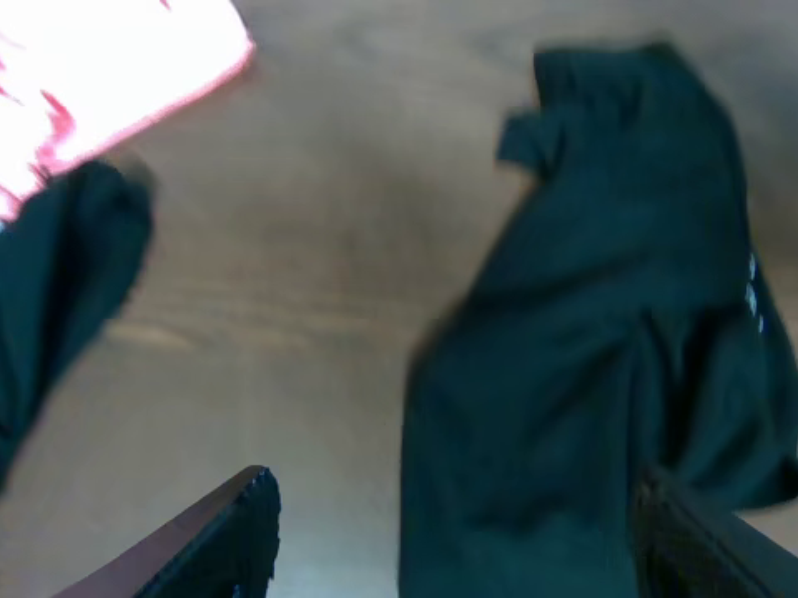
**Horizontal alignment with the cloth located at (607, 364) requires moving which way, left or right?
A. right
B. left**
A. right

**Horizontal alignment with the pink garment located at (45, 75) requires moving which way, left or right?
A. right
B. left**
B. left

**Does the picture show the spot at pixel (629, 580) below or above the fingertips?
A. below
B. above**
A. below

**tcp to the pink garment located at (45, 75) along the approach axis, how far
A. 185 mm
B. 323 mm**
B. 323 mm

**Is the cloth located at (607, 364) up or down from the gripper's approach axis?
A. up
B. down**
B. down

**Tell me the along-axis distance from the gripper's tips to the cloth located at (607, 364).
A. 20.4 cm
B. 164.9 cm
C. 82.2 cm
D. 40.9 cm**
A. 20.4 cm

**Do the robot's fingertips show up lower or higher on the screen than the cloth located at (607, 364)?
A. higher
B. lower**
B. lower

